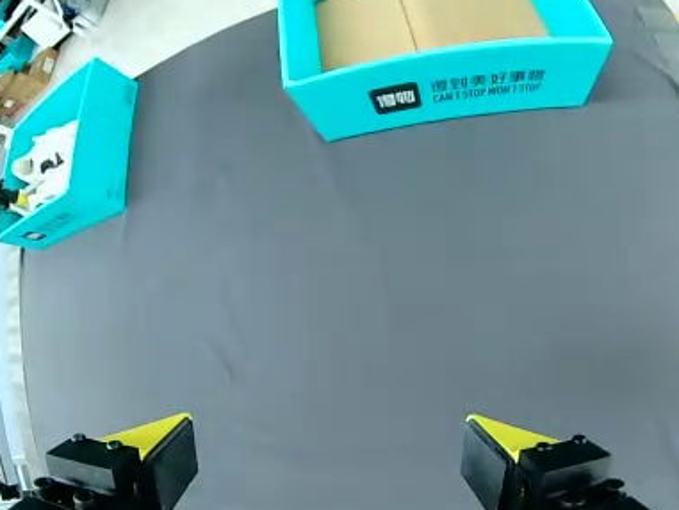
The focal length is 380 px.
[request] The spot at pixel (574,186) is how far from the camera?
[reply] 39.7 centimeters
[request] i need the depth for the spot at pixel (79,123)
[reply] 50.7 centimeters
[request] Depth of the spot at pixel (546,27) from the viewer?
[reply] 42.9 centimeters
